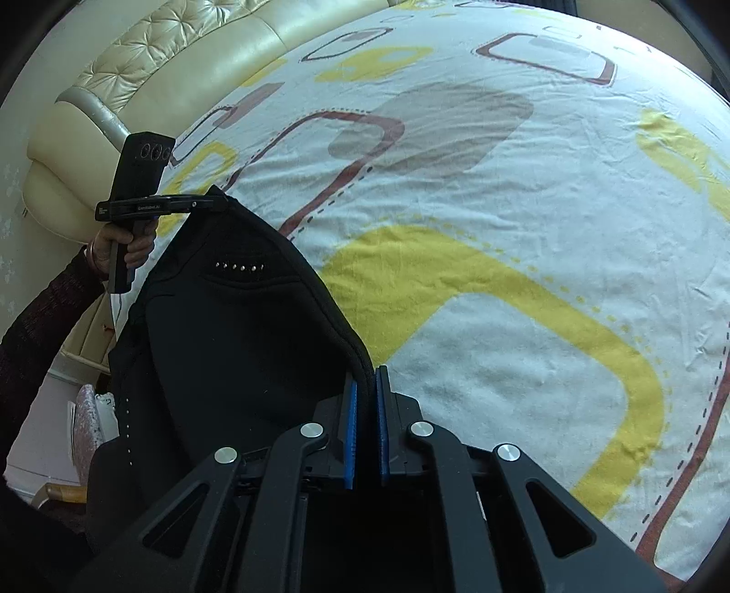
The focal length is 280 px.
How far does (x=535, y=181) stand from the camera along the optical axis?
7.02 inches

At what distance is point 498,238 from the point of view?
17.1cm

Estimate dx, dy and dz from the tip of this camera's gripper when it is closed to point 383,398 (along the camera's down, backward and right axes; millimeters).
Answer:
(-3, 30, 5)

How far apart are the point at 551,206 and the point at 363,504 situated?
230 millimetres

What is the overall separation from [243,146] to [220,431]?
443mm

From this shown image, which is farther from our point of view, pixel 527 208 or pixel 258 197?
pixel 258 197

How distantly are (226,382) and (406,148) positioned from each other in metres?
0.256

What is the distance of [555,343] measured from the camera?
129 mm

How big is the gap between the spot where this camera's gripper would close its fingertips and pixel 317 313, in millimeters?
59

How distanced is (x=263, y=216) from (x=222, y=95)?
0.722 meters

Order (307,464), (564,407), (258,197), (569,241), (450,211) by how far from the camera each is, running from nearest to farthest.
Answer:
(307,464)
(564,407)
(569,241)
(450,211)
(258,197)

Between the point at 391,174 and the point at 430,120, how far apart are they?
9.6 cm

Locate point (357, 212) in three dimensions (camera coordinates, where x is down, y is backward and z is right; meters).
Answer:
(-0.078, -0.223, -0.008)

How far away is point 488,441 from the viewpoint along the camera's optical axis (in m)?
0.123

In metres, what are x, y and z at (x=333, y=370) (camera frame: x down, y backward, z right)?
(0.036, -0.153, -0.019)

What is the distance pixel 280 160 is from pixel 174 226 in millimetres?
216

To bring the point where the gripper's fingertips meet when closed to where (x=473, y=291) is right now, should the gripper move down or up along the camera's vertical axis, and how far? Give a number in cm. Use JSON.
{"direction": "up", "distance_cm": 4.5}

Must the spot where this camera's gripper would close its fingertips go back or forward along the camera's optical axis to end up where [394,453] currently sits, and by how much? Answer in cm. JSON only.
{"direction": "back", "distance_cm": 5.6}

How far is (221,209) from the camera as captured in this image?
0.884ft

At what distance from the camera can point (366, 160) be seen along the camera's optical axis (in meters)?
0.250

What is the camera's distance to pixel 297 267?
192 mm

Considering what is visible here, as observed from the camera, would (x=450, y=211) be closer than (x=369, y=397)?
No

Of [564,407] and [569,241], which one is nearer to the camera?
[564,407]

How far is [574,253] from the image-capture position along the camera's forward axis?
147 mm

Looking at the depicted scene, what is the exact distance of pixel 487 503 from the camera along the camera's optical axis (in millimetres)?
60

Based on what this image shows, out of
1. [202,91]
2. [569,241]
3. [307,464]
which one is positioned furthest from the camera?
[202,91]

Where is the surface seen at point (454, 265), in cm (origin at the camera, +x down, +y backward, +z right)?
(-2.6, -17.0, 5.5)
